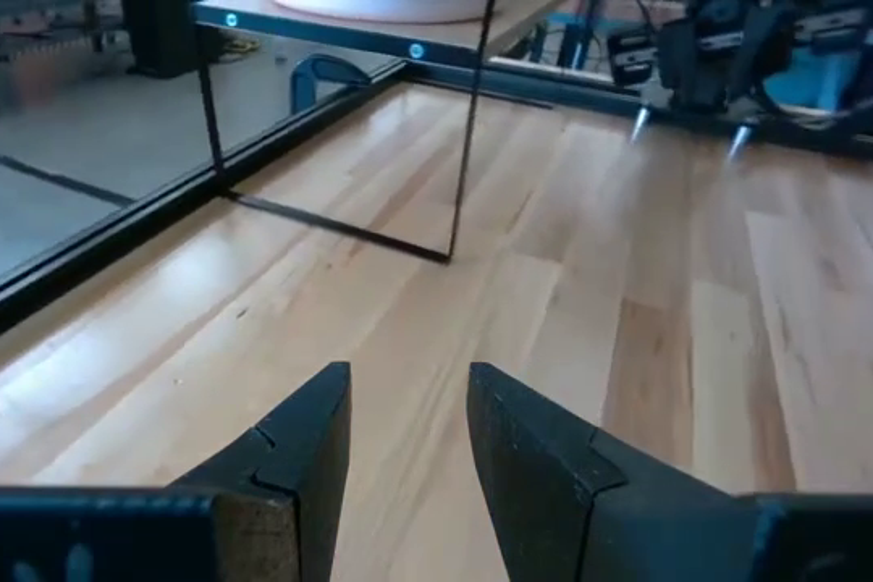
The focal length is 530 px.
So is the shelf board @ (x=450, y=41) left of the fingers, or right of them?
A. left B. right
B. right
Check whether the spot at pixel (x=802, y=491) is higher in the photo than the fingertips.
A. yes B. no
B. no
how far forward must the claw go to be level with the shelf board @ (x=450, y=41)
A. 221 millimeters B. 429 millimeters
A. 221 millimeters
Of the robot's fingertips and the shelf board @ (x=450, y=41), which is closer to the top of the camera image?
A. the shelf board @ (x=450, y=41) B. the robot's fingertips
A. the shelf board @ (x=450, y=41)
